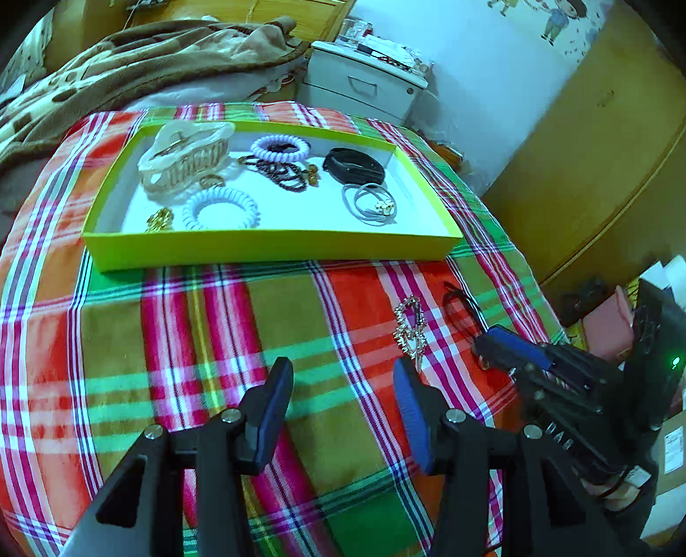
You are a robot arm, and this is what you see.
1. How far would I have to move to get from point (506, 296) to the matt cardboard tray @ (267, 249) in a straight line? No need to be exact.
~24cm.
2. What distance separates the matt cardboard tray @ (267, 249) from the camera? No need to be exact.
~16cm.
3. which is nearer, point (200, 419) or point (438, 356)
Point (200, 419).
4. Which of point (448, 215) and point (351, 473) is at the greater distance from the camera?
Point (448, 215).
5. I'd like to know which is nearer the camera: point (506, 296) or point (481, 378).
Point (481, 378).
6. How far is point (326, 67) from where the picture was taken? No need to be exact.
~70cm.
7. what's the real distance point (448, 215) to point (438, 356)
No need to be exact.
~13cm.
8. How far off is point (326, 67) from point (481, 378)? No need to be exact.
~95cm.
